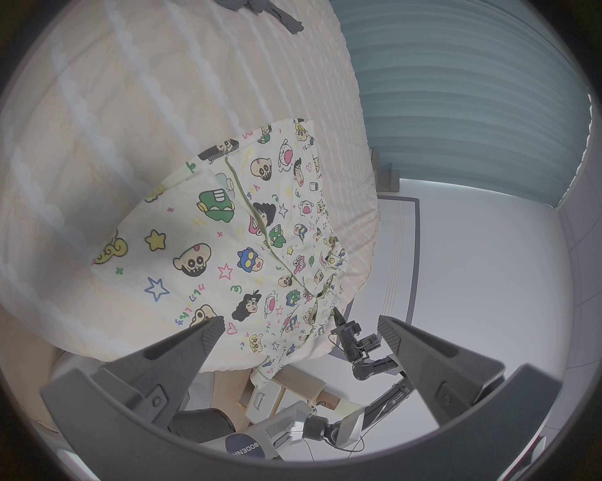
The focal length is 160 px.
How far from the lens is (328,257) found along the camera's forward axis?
54.2cm

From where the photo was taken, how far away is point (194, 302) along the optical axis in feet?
0.565

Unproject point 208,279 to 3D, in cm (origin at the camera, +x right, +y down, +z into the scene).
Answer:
(-12.0, 5.0, 19.1)

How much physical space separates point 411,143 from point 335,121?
1231mm

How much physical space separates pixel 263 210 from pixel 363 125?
3.563 feet

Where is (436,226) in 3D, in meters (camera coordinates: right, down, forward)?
(1.177, -0.120, 1.147)

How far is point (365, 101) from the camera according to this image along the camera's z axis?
3.371 ft

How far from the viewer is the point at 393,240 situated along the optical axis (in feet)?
3.996

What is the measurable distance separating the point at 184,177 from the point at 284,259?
0.232 m

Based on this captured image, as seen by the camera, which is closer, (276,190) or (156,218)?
(156,218)

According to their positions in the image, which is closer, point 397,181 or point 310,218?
point 310,218

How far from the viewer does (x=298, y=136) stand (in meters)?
0.318

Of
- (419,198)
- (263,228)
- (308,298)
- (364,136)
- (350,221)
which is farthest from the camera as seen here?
(419,198)

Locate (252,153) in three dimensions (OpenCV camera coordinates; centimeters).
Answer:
(-7.4, -13.4, 22.5)

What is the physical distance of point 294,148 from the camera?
31.3 cm

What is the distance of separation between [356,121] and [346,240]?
0.675m

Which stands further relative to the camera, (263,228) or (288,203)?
(288,203)

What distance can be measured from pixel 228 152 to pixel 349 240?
0.687 metres

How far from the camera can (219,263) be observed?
8.00 inches

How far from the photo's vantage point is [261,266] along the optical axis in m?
0.276

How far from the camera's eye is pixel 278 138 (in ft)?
0.873

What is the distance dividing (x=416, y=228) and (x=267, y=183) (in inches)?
54.94

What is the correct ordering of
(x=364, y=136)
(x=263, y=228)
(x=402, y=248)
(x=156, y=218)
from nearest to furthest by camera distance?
(x=156, y=218), (x=263, y=228), (x=364, y=136), (x=402, y=248)
